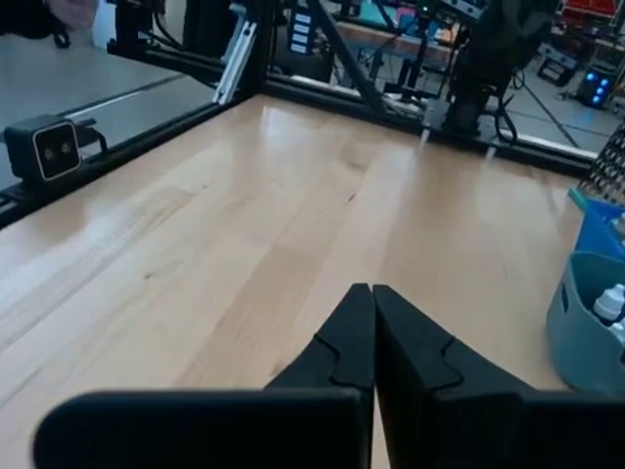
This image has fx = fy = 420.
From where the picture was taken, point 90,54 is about 370.6 centimetres away.
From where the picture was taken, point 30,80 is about 298.1 centimetres away.
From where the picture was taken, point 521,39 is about 41.9 centimetres away.
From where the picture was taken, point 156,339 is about 26.3 centimetres away.
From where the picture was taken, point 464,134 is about 66.4 centimetres away.
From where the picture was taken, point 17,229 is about 33.1 centimetres away.
